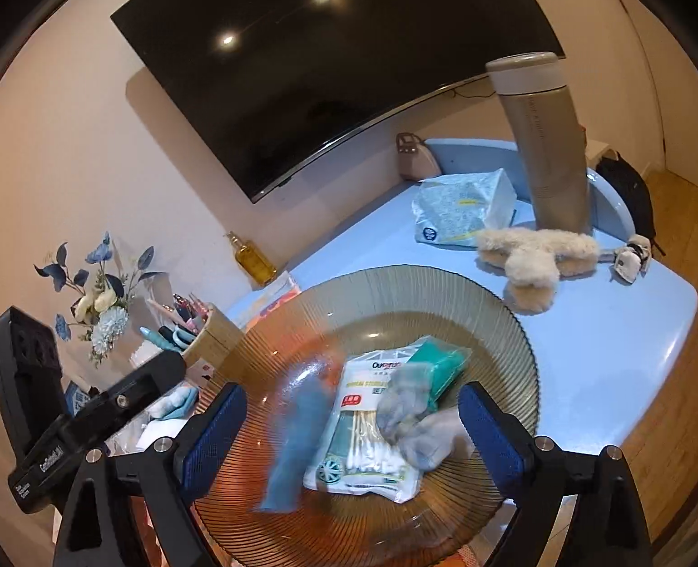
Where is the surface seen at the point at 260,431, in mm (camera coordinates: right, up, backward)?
(-96, -158, -261)

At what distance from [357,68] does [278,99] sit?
0.471ft

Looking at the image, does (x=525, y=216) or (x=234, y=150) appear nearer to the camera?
(x=525, y=216)

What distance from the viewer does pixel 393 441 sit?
0.18 m

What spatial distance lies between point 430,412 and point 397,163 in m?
0.54

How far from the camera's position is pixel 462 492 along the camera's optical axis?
13.4cm

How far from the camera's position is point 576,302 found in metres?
0.20

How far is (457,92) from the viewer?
52.3 cm

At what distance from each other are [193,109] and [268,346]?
0.39m

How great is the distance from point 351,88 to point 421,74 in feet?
0.47

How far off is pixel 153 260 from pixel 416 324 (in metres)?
0.55

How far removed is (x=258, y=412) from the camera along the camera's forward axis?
276 mm

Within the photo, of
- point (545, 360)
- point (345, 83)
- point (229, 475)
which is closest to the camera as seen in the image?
point (545, 360)

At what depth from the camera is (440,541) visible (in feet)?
0.36

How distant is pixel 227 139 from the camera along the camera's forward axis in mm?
376

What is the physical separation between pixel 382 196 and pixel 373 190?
1.00 inches

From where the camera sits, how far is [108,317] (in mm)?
372

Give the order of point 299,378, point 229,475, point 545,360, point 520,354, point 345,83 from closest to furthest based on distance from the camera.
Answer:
point 520,354 < point 545,360 < point 229,475 < point 299,378 < point 345,83

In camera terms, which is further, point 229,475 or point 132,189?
point 132,189

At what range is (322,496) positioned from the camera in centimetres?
17.7

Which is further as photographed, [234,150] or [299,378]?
[234,150]

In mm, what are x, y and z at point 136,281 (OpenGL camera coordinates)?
(-446, 16, -468)

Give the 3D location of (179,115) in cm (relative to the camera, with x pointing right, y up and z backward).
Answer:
(-32.3, 33.3, -39.6)
